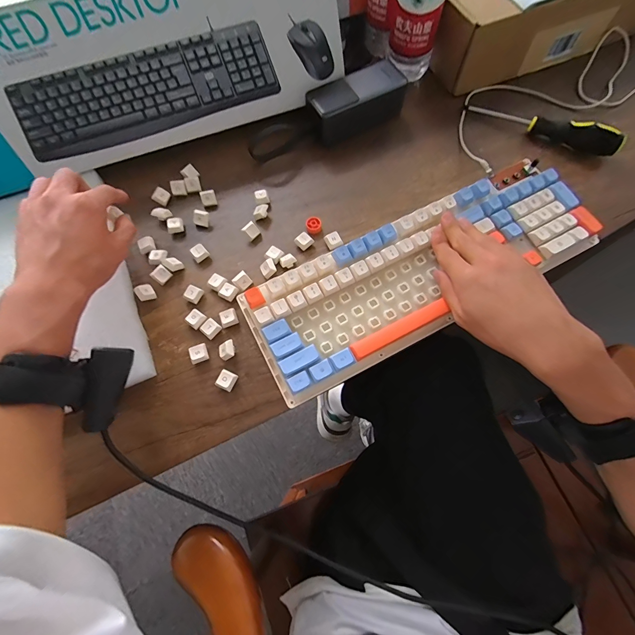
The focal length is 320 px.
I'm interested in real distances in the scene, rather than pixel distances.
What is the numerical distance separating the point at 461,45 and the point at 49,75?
0.500 metres

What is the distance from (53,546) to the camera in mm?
209

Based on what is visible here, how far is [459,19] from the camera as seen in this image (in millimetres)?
409

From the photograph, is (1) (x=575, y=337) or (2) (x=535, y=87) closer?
(1) (x=575, y=337)

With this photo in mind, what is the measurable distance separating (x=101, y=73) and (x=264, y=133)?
18.6 cm

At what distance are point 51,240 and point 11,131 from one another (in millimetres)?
219

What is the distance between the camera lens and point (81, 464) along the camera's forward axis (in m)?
0.316

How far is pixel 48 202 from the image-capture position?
0.909ft

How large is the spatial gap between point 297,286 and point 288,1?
0.337 m

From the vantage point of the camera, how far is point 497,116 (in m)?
0.445

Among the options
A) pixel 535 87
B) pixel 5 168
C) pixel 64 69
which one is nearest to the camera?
pixel 64 69

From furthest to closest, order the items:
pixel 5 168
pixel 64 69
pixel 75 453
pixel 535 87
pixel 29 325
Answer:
pixel 535 87 > pixel 5 168 > pixel 64 69 > pixel 75 453 > pixel 29 325

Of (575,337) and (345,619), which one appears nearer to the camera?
(575,337)

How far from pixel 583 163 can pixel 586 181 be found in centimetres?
2.4

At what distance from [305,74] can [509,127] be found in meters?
0.289

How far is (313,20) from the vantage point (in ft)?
1.269

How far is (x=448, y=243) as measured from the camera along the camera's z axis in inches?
13.55

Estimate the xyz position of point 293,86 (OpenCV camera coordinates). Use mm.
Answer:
(-31, -300, 415)

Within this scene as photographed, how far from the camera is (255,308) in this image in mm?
331

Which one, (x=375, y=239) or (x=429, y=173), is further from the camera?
(x=429, y=173)

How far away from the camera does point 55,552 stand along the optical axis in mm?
208

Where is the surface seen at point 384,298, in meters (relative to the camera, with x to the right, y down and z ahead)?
(0.072, -0.020, 0.343)

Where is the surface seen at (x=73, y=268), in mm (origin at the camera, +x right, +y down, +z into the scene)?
(-205, -41, 268)
